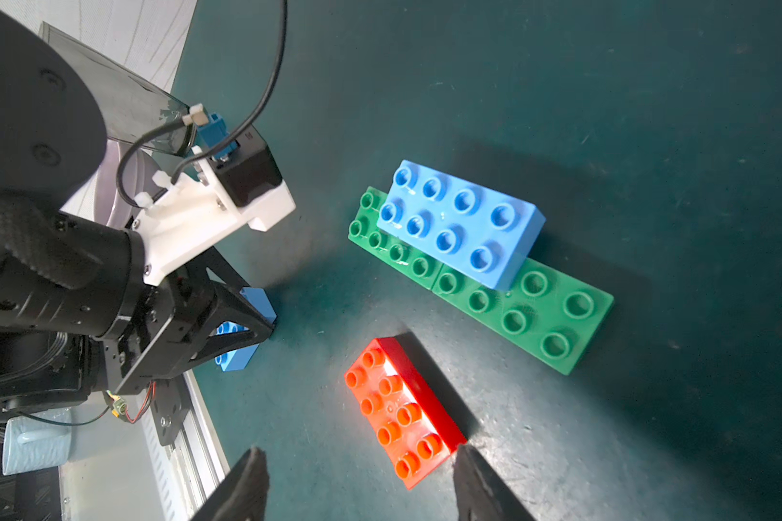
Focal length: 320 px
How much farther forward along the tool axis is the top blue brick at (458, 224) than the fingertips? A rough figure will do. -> approximately 0.07 m
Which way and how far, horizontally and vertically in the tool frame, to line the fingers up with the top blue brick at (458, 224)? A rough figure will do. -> right 0.04 m and up 0.05 m
